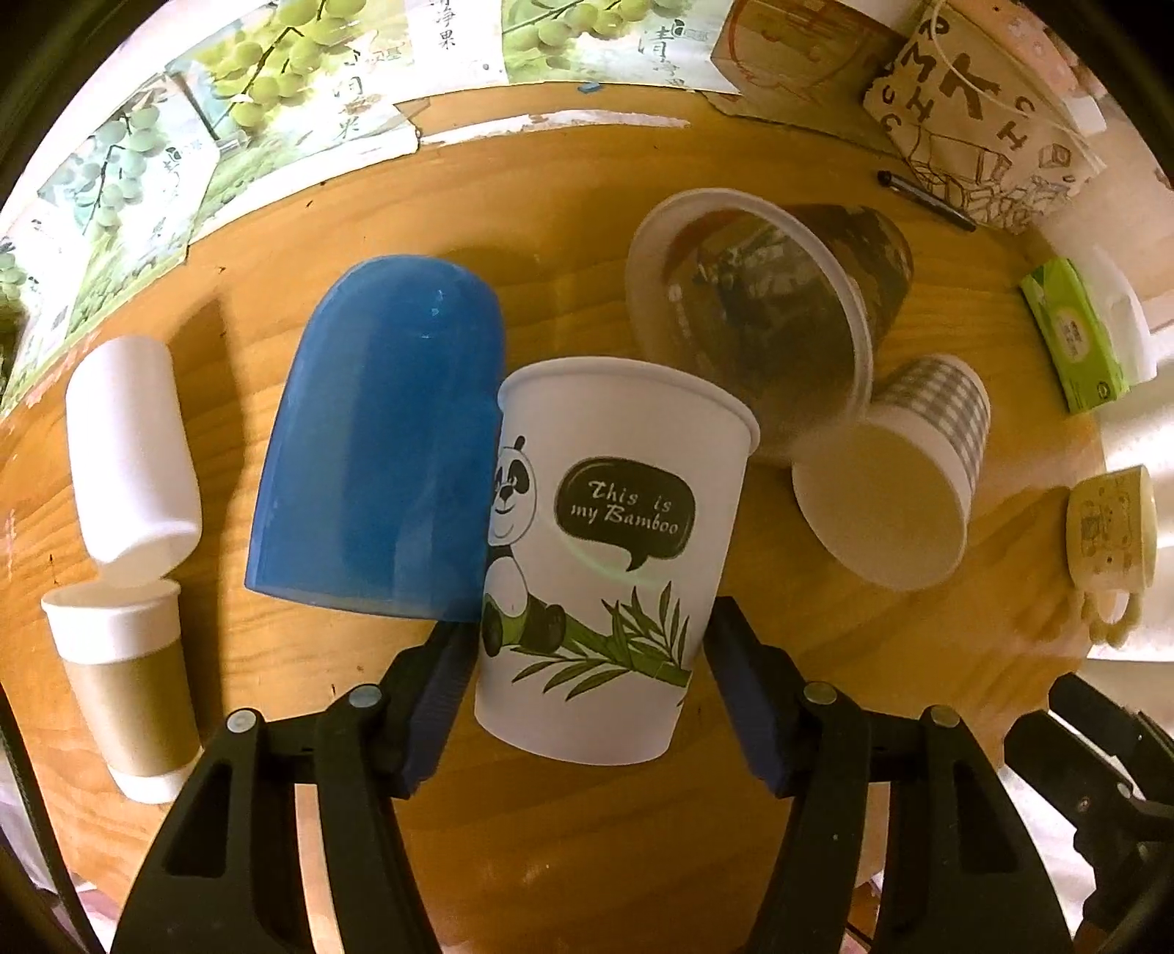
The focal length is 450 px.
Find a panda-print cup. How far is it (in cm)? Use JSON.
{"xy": [621, 461], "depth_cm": 8.8}
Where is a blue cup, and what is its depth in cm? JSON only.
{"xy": [376, 481], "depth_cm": 10.0}
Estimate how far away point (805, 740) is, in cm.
6.4
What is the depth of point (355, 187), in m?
0.171
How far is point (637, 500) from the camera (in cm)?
8.8
